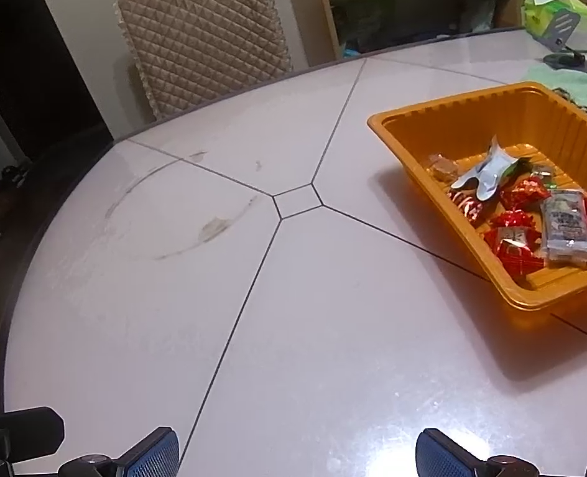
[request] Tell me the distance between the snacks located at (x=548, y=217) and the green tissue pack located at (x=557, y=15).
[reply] Approx. 48.3 cm.
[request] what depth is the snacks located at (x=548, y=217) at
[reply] Approx. 35.8 cm.
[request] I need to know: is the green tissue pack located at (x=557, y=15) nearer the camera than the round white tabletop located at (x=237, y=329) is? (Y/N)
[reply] N.
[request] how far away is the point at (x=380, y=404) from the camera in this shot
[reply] Approx. 29.8 cm.
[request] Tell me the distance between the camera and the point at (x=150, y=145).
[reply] Approx. 71.1 cm.
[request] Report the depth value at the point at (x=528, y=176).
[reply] Approx. 43.3 cm.
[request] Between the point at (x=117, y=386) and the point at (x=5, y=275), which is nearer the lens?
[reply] The point at (x=117, y=386).
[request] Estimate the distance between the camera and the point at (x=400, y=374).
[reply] Approx. 31.1 cm.
